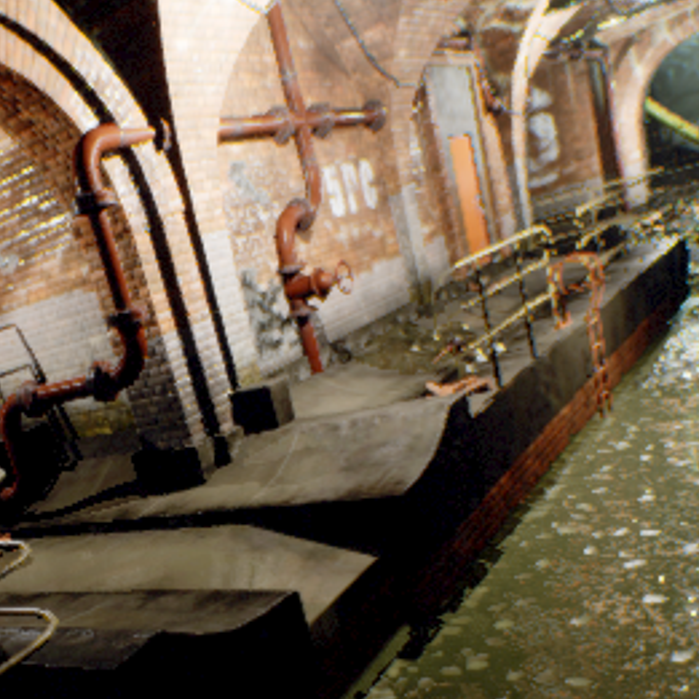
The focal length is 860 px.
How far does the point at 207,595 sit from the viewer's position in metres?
5.36

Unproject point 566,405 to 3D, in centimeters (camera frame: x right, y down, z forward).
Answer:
(247, 79, 1118)

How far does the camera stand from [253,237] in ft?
32.4

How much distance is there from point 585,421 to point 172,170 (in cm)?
626

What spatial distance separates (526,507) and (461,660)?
2127 mm

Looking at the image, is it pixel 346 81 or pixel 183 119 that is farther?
pixel 346 81

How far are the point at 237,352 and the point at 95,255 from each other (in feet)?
5.58

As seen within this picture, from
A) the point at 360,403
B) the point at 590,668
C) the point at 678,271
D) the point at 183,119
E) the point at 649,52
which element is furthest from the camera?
the point at 649,52

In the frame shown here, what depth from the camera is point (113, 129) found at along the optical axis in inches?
307

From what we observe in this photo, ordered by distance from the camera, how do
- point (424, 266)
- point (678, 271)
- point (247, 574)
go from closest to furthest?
1. point (247, 574)
2. point (424, 266)
3. point (678, 271)

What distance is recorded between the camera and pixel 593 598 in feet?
36.9

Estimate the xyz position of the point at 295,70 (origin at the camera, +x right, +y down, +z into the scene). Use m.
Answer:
(-0.78, -3.21, 11.34)

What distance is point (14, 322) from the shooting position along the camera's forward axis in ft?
32.6

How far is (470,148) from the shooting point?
16241 mm

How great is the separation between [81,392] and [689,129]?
100ft

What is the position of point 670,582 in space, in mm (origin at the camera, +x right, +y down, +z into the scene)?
(4799, 3703, 14138)

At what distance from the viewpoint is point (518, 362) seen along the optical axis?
10.4m

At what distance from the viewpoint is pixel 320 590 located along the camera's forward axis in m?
6.10

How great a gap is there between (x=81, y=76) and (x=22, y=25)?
66 centimetres

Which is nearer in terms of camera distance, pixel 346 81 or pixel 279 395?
pixel 279 395

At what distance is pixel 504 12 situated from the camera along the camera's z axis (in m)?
16.3

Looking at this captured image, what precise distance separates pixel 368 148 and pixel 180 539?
7191mm
